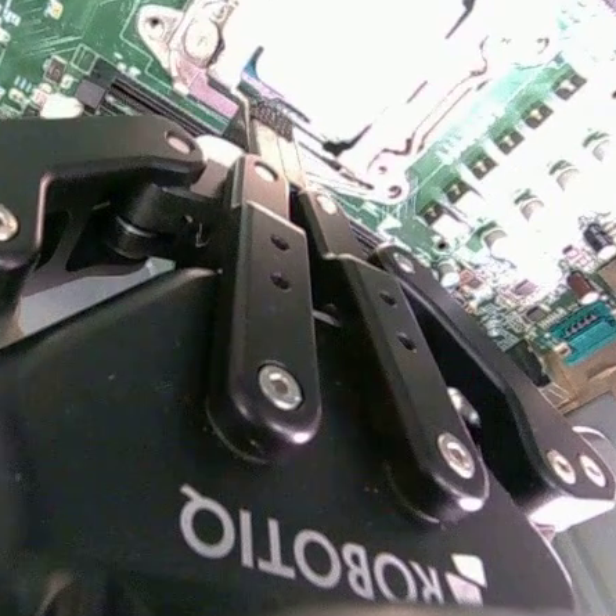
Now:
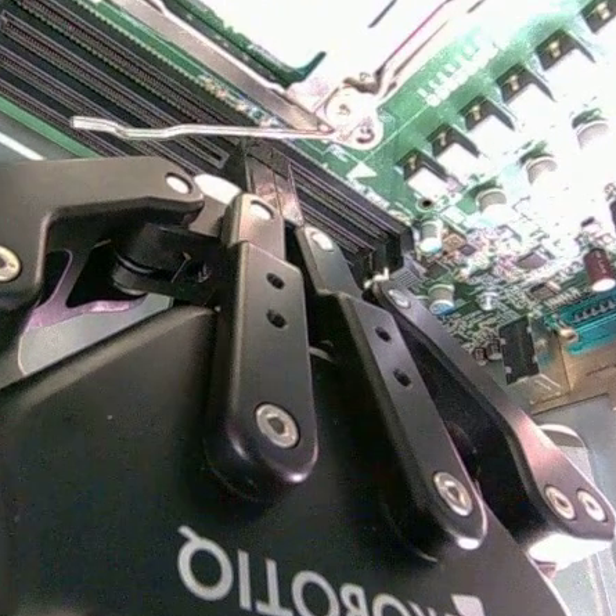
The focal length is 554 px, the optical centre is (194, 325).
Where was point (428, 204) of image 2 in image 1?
[443, 246]
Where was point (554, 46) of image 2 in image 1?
[535, 113]
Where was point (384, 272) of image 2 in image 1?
hidden
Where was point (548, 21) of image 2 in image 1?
[530, 94]
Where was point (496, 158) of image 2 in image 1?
[496, 202]
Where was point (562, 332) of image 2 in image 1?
[556, 349]
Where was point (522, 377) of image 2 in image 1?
[537, 388]
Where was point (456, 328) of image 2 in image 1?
hidden
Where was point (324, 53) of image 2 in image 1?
[369, 126]
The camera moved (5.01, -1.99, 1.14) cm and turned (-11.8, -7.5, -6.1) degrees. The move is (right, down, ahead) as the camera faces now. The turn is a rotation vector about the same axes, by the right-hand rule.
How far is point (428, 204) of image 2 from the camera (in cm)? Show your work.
In image 1: (443, 246)
Lens distortion: small
Corrected for the turn = (443, 246) rotated by (11.8, 7.5, 6.1) degrees = (566, 149)
Disparity in x = 566 - 428 = 138 px
Pixels from centre = 566 - 194 = 372 px
Depth = (focal length * move right - pixels from centre * move ahead) / disparity = (554 * 5.01 - 372 * 1.14) / 138 = (2775.54 - 424.08) / 138 = 2351.46 / 138 = 17.0 cm
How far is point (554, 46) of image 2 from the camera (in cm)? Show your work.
In image 1: (535, 113)
Lens distortion: too large to triangulate
Estimated depth ≈ 12.3 cm
